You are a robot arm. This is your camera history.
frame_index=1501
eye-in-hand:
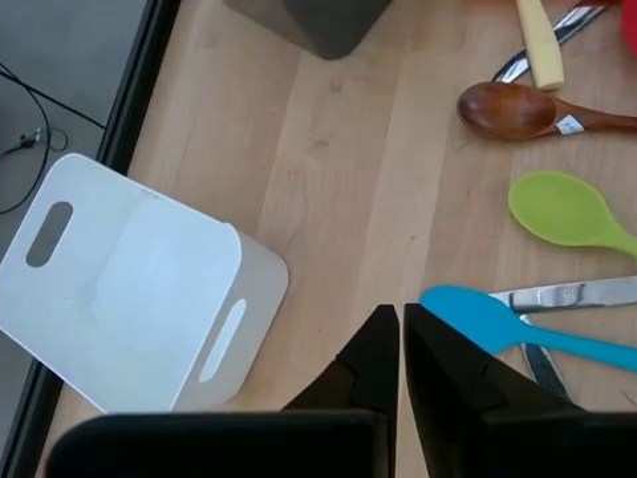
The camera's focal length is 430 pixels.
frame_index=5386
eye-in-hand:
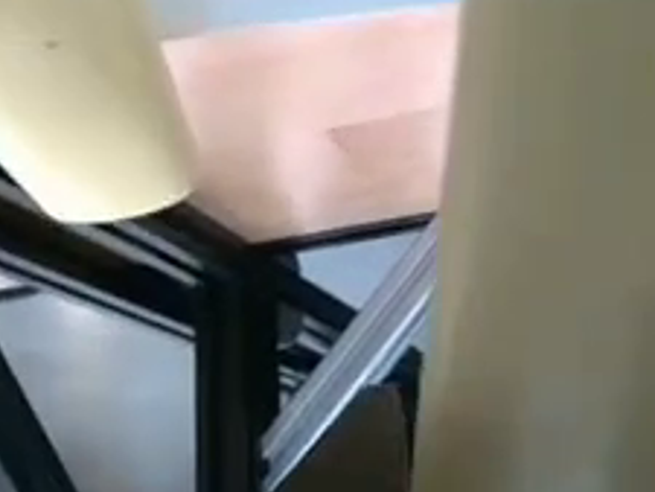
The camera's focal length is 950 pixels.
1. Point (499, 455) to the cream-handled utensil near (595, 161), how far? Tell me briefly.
Roughly 0.9 inches in a straight line.
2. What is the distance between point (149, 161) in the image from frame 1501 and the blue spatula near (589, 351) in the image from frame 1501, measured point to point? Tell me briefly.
Approximately 15.6 inches.
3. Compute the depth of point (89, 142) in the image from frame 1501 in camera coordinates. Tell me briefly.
Close to 71.3 inches.
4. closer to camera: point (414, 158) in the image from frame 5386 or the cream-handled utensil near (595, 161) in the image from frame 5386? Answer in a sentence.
It looks like the cream-handled utensil near (595, 161) in the image from frame 5386 is nearer.
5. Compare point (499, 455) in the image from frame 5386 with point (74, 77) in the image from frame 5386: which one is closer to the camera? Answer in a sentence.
Point (499, 455) in the image from frame 5386 is closer to the camera.
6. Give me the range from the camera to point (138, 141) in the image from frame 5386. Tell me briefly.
Depth: 3.7 inches.
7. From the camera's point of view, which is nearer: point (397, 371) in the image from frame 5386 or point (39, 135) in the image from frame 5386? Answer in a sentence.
I'd say point (39, 135) in the image from frame 5386.
